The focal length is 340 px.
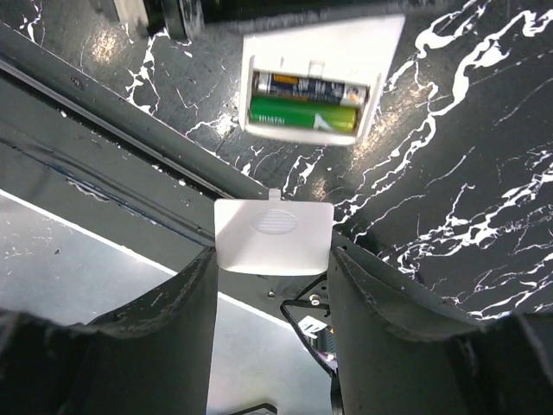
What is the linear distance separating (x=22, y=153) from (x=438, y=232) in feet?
1.364

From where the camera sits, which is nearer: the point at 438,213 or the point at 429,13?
the point at 429,13

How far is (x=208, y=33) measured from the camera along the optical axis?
3.55 inches

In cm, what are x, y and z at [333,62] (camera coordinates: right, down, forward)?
(1.9, -5.3, 11.9)

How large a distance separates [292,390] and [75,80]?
56.0 cm

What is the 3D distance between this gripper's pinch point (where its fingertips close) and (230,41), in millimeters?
179

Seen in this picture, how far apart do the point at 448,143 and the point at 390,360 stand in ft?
0.909

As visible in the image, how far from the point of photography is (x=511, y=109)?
10.75 inches

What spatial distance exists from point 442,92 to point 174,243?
0.298m

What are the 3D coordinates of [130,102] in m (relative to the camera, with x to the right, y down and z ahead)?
(-0.125, -0.091, 0.280)

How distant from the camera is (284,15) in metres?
0.094

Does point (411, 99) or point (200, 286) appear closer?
point (200, 286)

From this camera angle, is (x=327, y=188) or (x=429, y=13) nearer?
(x=429, y=13)

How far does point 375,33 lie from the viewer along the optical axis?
4.46 inches

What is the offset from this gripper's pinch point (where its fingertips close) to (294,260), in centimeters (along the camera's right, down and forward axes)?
(0.8, 0.2, -0.3)

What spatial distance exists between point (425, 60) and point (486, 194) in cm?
15.0

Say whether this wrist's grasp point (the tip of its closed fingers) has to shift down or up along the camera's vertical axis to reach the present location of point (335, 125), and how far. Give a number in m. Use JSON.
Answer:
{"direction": "up", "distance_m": 0.054}

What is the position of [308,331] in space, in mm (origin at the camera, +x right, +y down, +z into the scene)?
(40, 166, 466)

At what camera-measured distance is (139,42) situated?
251 millimetres

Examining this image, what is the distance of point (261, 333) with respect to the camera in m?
0.479

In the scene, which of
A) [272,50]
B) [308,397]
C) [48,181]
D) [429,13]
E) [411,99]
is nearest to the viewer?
[272,50]

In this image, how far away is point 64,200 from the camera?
0.342 m

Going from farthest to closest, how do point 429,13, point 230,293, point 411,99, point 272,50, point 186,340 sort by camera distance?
point 230,293, point 411,99, point 429,13, point 272,50, point 186,340

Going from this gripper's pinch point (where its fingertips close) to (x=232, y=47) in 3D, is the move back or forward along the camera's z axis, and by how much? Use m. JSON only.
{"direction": "forward", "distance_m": 0.102}

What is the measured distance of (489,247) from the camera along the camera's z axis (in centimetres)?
36.9

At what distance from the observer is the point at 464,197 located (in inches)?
12.94
